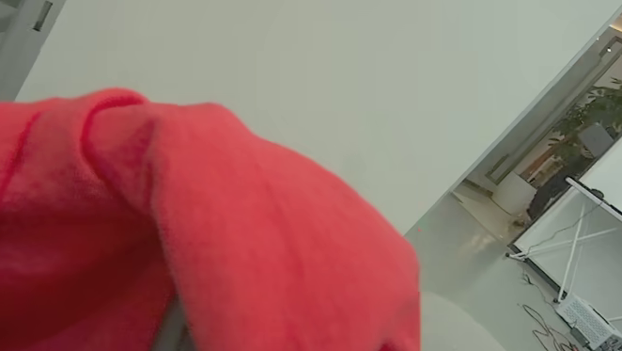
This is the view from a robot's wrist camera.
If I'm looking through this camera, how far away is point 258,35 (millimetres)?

593 mm

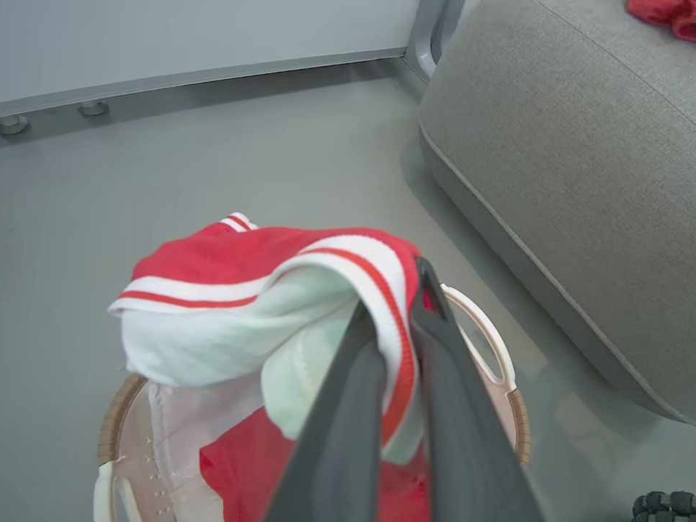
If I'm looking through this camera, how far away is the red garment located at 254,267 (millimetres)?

126 mm

